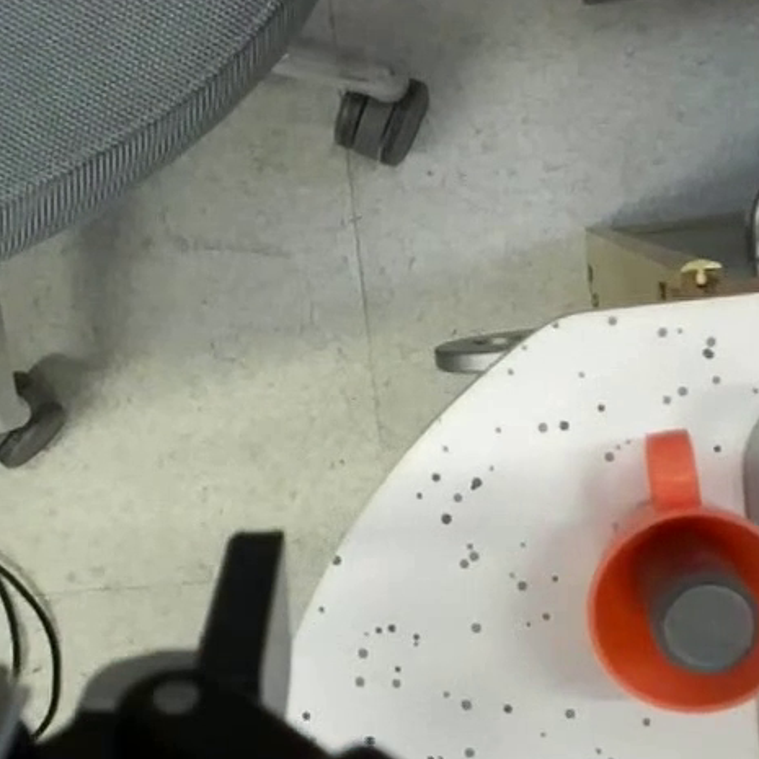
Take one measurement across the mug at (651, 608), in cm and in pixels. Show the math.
Actual size ≈ 5.4 cm
Edges: (596, 655), (753, 525)
Apparent size = sqrt((753 - 596)^2 + (655 - 525)^2) = 204 px
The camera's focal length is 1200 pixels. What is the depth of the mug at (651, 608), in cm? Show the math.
Distance from the camera = focal length * actual size / apparent size = 1200 * 5.4 / 204 = 31.8 cm
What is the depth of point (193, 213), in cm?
91.6
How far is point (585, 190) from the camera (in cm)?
87.9
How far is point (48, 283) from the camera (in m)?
0.940
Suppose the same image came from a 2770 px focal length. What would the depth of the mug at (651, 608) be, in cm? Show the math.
Distance from the camera = focal length * actual size / apparent size = 2770 * 5.4 / 204 = 73.3 cm
